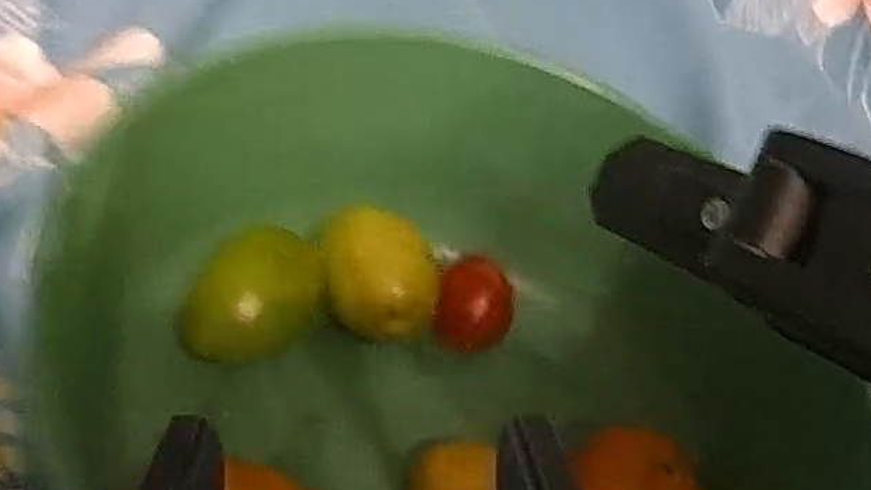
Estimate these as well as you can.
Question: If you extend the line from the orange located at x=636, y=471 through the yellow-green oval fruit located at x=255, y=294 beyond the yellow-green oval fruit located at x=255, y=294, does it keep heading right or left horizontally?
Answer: left

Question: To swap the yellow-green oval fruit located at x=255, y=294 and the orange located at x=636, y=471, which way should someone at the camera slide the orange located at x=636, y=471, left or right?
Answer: left

